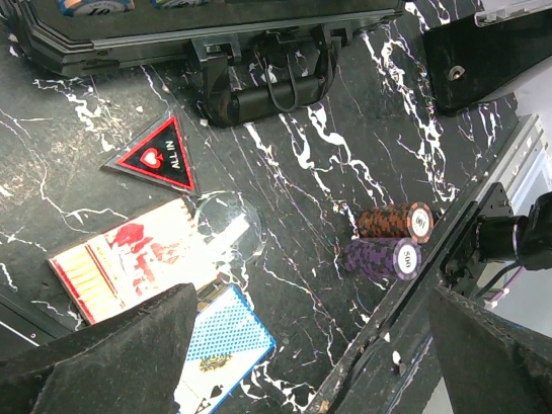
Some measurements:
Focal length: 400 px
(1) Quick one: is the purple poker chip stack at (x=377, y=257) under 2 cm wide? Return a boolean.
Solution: False
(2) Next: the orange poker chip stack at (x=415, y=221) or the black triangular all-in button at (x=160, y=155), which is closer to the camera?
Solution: The black triangular all-in button
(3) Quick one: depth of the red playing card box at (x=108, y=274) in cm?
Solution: ~25.2 cm
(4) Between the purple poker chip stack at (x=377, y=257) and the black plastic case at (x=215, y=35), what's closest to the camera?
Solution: The black plastic case
